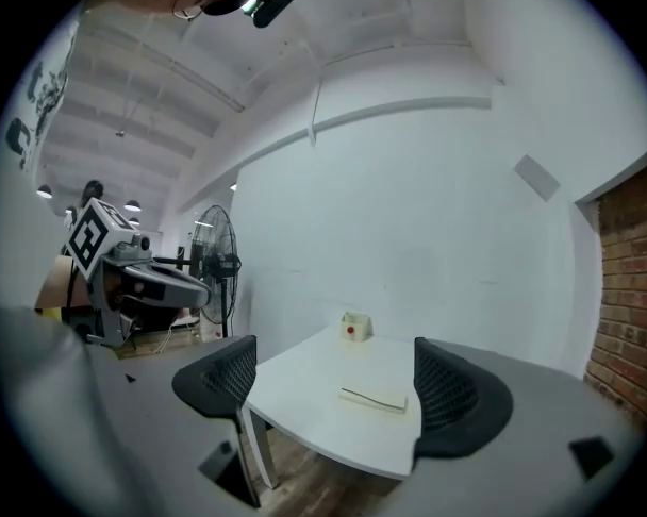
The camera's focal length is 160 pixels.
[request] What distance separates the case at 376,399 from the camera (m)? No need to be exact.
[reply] 0.35m
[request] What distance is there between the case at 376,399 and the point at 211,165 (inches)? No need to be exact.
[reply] 132in
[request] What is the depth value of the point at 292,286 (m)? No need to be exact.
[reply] 1.08m
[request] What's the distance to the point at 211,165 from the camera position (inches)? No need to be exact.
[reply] 86in
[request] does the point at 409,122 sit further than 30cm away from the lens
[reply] Yes
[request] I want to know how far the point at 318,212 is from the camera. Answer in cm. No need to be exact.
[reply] 103cm
